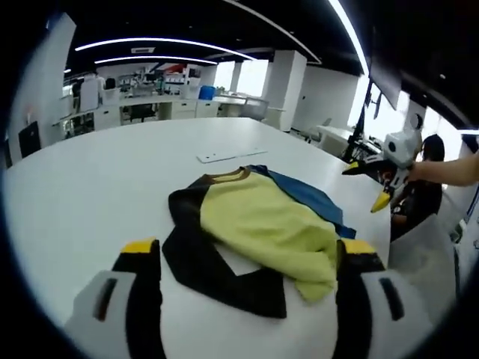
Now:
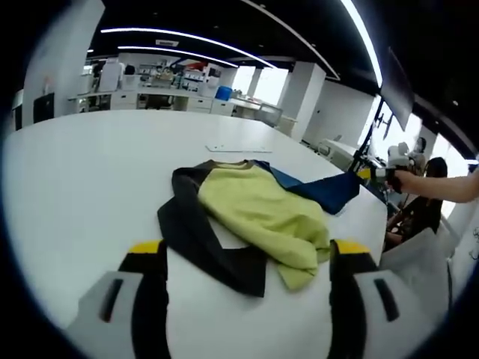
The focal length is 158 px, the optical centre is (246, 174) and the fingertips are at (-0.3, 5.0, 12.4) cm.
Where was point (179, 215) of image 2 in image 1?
[184, 246]
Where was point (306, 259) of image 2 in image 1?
[322, 272]
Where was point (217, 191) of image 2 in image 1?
[218, 211]
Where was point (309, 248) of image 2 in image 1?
[323, 260]
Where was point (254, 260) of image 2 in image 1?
[269, 282]
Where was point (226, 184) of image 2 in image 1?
[226, 201]
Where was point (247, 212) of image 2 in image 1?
[253, 230]
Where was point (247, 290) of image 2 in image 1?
[266, 312]
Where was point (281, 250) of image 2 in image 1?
[295, 266]
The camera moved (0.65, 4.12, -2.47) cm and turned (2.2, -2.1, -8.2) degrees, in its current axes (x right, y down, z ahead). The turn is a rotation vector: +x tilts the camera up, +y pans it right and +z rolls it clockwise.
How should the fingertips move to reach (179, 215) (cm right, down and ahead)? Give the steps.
Same point in image 1: (184, 246)
Lens distortion: too large to triangulate
Depth ≈ 23.4 cm
Right of the camera ≈ -10.7 cm
Down from the camera ≈ 6.5 cm
Offset = (right, down, depth) − fingertips = (-10.7, 6.5, 23.4) − (-0.3, 5.0, 12.4) = (-10.4, 1.5, 11.0) cm
Between the fingers? no
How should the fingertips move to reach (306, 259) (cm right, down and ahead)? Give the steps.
Same point in image 1: (322, 272)
Lens distortion: too large to triangulate
Depth ≈ 19.1 cm
Right of the camera ≈ 8.7 cm
Down from the camera ≈ 12.2 cm
Offset = (right, down, depth) − fingertips = (8.7, 12.2, 19.1) − (-0.3, 5.0, 12.4) = (9.0, 7.2, 6.7) cm
Between the fingers? no
